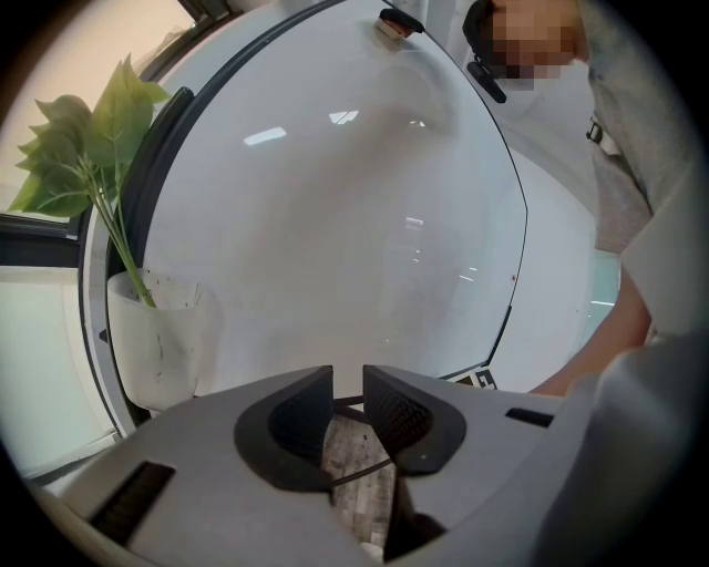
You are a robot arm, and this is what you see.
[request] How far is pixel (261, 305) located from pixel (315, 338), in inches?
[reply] Looks like 3.0 inches.
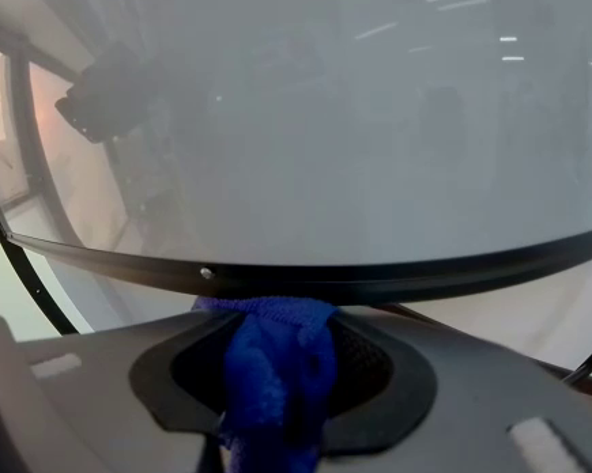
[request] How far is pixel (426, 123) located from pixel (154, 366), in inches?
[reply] Looks like 4.7 inches.
